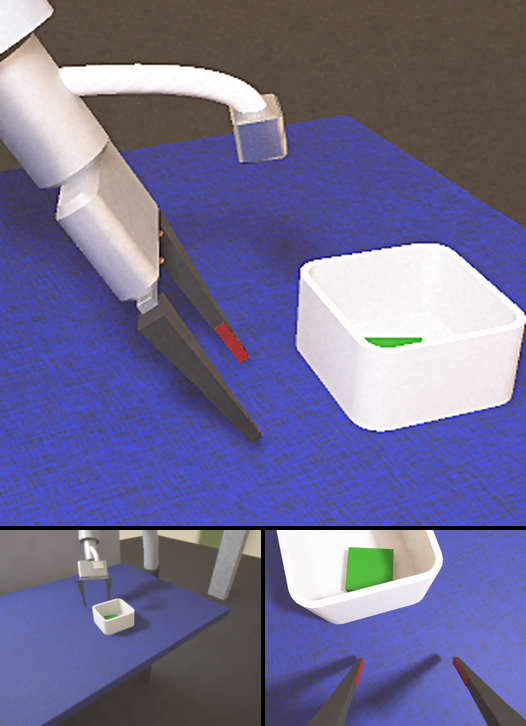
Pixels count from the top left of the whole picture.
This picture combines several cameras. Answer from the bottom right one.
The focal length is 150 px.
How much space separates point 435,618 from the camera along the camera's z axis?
0.157 metres

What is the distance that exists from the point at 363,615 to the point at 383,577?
4.2 cm

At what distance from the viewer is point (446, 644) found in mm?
153

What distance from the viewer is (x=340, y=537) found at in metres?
0.165

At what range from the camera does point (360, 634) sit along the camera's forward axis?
5.93 inches

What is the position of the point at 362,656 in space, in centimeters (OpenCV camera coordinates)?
(-3.1, 2.7, 14.7)

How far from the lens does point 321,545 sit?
0.532ft

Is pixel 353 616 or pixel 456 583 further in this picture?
pixel 456 583

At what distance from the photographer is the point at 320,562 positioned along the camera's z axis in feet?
0.520

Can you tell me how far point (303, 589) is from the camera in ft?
0.369

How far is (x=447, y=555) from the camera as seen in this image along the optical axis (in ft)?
0.561

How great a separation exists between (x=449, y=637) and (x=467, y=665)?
32mm

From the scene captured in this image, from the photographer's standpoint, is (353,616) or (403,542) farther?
(403,542)

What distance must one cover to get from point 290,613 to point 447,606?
0.515 feet

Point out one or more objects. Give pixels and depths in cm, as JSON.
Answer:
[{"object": "tile", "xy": [368, 567], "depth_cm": 15.1}, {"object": "bin", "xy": [327, 568], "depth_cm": 15.8}]

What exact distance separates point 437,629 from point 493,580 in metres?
0.084

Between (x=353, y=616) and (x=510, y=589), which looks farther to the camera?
(x=510, y=589)

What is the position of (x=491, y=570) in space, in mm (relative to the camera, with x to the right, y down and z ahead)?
(106, -64, 171)
